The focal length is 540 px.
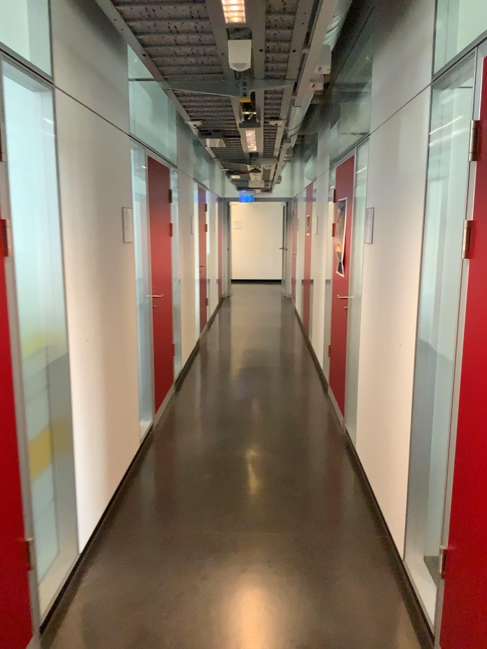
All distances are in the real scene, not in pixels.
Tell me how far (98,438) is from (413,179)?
1.96 m

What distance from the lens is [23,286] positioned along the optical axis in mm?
1855

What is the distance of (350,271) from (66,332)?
2.16 m

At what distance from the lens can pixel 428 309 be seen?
7.68ft

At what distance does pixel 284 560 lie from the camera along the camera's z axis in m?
2.62

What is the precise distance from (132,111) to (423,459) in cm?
262

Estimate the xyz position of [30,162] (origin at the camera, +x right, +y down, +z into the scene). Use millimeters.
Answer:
(-766, -560, 1951)

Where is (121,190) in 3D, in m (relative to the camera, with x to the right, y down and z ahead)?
(-0.71, -0.75, 3.17)

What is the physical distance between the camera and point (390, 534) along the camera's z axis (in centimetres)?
262

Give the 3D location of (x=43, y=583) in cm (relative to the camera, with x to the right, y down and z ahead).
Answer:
(-77, 103, 210)

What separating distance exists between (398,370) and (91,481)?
62.6 inches

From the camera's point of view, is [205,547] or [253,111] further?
[253,111]

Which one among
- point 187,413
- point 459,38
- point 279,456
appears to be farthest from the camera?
point 187,413

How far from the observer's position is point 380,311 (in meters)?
2.90

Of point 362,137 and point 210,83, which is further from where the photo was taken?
point 362,137

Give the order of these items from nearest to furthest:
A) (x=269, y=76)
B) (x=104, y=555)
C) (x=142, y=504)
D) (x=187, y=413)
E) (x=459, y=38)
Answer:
(x=459, y=38)
(x=269, y=76)
(x=104, y=555)
(x=142, y=504)
(x=187, y=413)

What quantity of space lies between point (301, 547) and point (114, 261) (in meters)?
1.86

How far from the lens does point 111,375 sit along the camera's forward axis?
3146 millimetres

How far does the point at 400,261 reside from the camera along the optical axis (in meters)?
2.48

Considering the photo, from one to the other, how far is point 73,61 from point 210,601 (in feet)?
7.99

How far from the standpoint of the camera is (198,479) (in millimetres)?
3439

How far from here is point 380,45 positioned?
3041 mm

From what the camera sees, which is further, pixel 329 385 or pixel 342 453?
pixel 329 385
